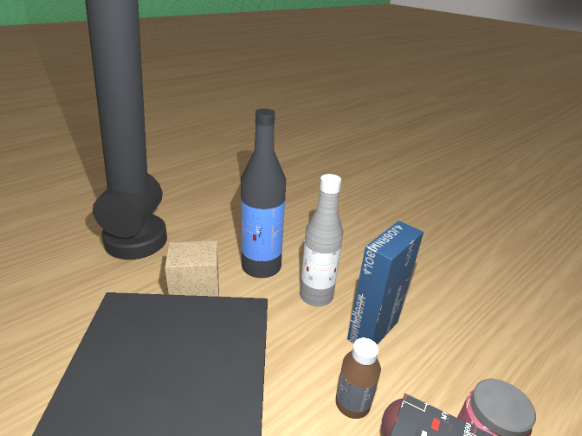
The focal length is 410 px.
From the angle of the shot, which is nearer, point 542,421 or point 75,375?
point 75,375

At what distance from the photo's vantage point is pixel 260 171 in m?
0.65

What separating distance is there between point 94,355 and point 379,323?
0.39 metres

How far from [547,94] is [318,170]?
143.9 centimetres

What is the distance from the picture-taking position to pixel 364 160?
1215mm

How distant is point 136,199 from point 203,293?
21.4cm

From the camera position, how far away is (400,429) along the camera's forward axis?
336 millimetres

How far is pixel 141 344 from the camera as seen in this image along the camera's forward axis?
0.54 meters

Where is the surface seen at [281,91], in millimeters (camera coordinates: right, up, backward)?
(-41, 540, -1755)

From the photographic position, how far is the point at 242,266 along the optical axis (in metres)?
0.78

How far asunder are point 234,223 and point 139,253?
215 mm

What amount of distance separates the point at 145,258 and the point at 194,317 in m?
0.25

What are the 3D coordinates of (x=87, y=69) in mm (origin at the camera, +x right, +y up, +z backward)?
(-937, 683, -1877)

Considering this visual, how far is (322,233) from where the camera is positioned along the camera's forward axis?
62.8cm

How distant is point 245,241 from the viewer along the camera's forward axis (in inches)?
28.64

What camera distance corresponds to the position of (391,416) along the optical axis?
0.49 m

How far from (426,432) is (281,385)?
0.905 ft

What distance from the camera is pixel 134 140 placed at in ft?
2.23

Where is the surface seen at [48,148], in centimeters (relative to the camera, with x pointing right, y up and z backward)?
(-69.5, 19.9, -116.3)
